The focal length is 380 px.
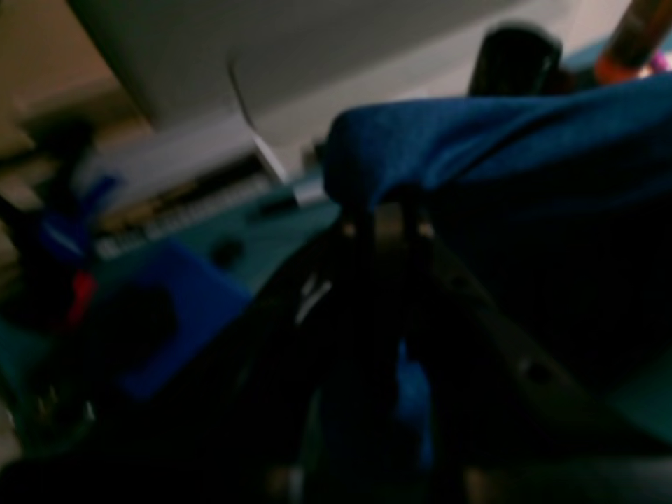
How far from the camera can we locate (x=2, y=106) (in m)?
0.537

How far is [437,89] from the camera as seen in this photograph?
1.624ft

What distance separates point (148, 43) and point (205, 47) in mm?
51

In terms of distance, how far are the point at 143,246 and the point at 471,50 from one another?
1.615ft

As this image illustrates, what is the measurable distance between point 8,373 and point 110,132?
262mm

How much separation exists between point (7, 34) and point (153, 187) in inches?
16.58

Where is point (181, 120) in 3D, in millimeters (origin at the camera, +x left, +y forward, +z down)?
(170, 448, -147)

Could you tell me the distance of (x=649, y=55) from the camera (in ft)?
1.404

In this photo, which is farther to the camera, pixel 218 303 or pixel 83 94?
pixel 83 94

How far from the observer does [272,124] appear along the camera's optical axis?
1.599 feet

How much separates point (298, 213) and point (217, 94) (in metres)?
0.166

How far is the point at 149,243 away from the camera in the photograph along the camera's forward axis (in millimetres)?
409

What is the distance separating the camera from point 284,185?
433 millimetres

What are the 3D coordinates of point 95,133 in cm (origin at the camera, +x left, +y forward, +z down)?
(27.1, 46.7, -13.5)

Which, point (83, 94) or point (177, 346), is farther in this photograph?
point (83, 94)

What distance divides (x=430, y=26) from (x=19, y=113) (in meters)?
0.529

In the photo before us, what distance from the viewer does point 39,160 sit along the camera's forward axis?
0.484m

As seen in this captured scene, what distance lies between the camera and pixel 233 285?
0.337m

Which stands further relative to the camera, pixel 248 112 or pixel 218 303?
pixel 248 112

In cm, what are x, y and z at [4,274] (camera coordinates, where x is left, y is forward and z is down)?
(32.4, 41.2, 2.3)

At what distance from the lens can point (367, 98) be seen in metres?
0.496
